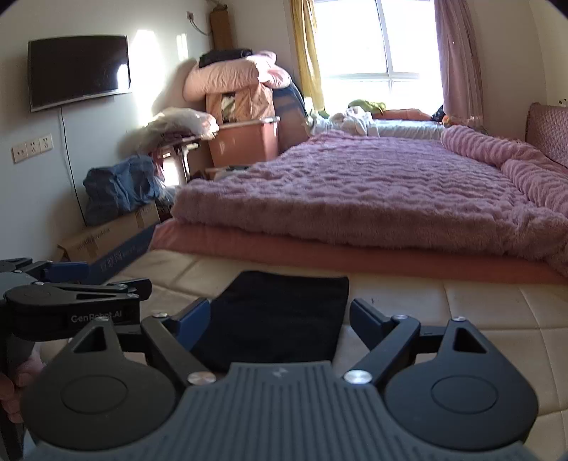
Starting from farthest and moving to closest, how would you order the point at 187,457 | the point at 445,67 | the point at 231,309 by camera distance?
the point at 445,67, the point at 231,309, the point at 187,457

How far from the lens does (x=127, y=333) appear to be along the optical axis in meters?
0.079

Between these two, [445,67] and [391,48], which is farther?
[391,48]

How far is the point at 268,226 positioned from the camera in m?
0.659

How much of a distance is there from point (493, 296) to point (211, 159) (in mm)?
2164

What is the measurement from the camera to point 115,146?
132.3 cm

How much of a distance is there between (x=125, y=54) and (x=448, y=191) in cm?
187.2

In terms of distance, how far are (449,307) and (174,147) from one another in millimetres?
1755

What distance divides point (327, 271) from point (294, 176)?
57.4 centimetres

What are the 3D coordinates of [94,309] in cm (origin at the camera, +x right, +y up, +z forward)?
(-13.6, -5.0, 15.0)

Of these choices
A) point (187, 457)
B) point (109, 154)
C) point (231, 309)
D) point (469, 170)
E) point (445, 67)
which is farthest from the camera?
point (445, 67)

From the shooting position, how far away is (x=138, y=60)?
129.6cm

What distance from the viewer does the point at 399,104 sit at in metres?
2.106

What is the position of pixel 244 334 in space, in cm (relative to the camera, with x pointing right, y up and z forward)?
(-6.0, -14.5, 38.5)

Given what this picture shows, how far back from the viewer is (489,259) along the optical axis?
0.481 metres

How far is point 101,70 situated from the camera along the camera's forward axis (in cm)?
101.6

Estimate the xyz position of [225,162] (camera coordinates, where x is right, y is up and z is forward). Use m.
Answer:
(-0.479, 0.642, 2.101)

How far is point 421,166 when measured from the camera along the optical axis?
1079mm

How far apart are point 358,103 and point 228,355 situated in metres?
2.498

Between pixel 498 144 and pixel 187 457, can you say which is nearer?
pixel 187 457

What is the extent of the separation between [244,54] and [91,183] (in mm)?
1450

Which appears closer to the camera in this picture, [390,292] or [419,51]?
[390,292]

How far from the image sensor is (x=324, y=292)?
0.449 m
